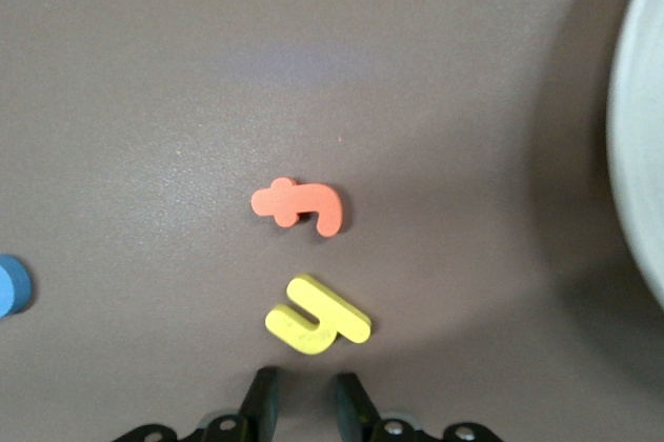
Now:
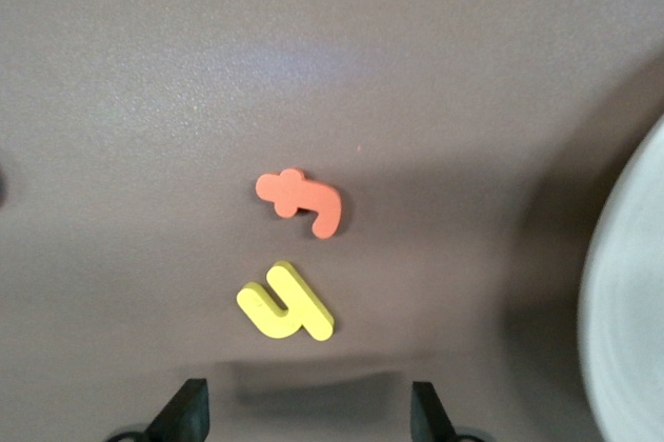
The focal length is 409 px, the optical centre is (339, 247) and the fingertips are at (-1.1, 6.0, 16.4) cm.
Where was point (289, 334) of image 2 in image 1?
[328, 346]
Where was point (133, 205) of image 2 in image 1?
[148, 262]
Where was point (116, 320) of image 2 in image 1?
[161, 379]
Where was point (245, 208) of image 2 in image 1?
[249, 231]
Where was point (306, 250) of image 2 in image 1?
[320, 255]
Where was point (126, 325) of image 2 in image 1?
[173, 382]
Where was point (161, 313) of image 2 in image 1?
[201, 360]
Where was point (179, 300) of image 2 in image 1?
[214, 343]
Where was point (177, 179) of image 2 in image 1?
[180, 225]
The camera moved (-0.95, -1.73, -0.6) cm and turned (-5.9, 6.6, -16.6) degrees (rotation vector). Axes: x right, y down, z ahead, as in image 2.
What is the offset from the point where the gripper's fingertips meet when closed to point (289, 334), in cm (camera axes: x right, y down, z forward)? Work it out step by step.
Match in image 1: (328, 346)
Lens distortion: small
Without the rotation = (328, 346) rotated by (5.9, -6.6, 16.6) degrees = (260, 290)
Disparity in y = 290 - 334 = -44 px
Pixels from centre = 290 - 247 = 43 px
Depth = (focal length * move down - pixels from centre * move ahead) / disparity = (409 * (-1.73) - 43 * (-0.6)) / (-44) = (-707.57 - (-25.8)) / (-44) = -681.77 / (-44) = 15.5 cm
Right of the camera = (x - centre x) * depth / focal length = (289 - 339) * 15.5 / 409 = -1.9 cm
Down from the camera = (y - centre y) * depth / focal length = (334 - 247) * 15.5 / 409 = 3.3 cm
From the fingertips = (right, down, depth) - fingertips = (-1.9, 3.3, 15.5) - (-1.1, 6.0, 16.4) = (-0.8, -2.7, -0.9) cm
Would closing now pinch that exact spot? no
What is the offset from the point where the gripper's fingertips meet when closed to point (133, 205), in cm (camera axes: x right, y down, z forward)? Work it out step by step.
Match in image 1: (148, 262)
Lens distortion: small
Without the rotation = (148, 262) rotated by (5.9, -6.6, 16.6) degrees = (96, 154)
Disparity in y = 154 - 205 = -51 px
Pixels from centre = 154 - 247 = -93 px
Depth = (focal length * move down - pixels from centre * move ahead) / disparity = (409 * (-1.73) - (-93) * (-0.6)) / (-51) = (-707.57 - 55.8) / (-51) = -763.37 / (-51) = 15.0 cm
Right of the camera = (x - centre x) * depth / focal length = (133 - 339) * 15.0 / 409 = -7.6 cm
Down from the camera = (y - centre y) * depth / focal length = (205 - 247) * 15.0 / 409 = -1.5 cm
From the fingertips = (right, down, depth) - fingertips = (-7.6, -1.5, 15.0) - (-1.1, 6.0, 16.4) = (-6.5, -7.5, -1.4) cm
Would closing now pinch that exact spot? no
